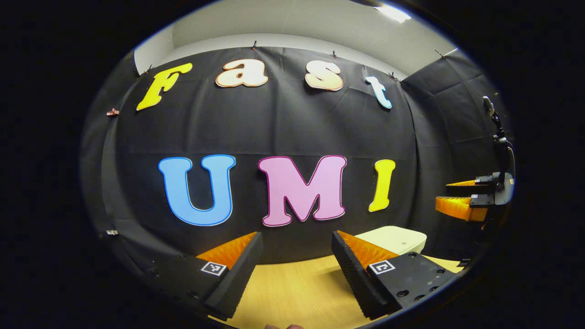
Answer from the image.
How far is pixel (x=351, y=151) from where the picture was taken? 0.605 m.
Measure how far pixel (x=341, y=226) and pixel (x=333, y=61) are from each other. 0.995 m.
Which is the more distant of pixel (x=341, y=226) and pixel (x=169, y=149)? Pixel (x=341, y=226).
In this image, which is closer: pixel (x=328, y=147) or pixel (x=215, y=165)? Pixel (x=215, y=165).
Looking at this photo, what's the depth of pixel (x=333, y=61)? 0.596 m.
